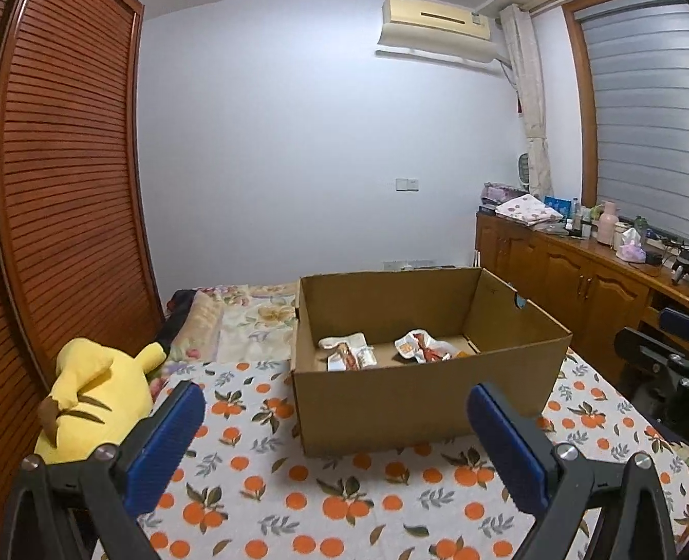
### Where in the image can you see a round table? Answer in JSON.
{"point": null}

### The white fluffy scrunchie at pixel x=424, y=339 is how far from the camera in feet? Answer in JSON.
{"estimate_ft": null}

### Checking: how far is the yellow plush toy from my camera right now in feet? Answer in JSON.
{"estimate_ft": 1.4}

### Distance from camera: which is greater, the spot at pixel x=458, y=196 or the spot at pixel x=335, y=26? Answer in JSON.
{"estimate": "spot at pixel x=458, y=196"}

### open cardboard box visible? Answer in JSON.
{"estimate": true}

